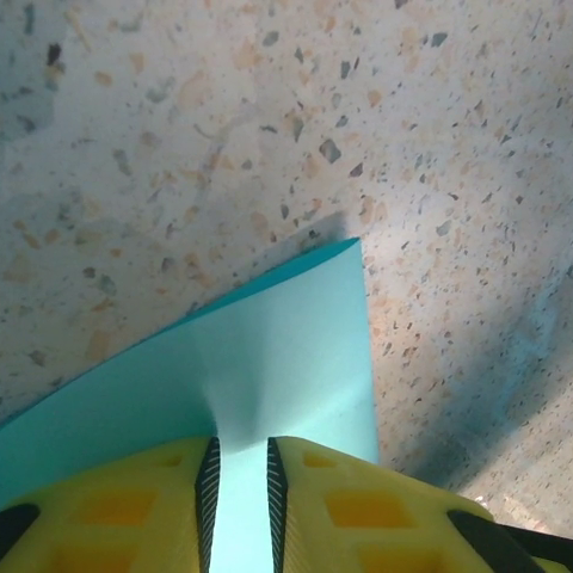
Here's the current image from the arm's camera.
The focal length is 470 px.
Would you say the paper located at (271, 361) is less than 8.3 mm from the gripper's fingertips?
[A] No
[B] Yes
A
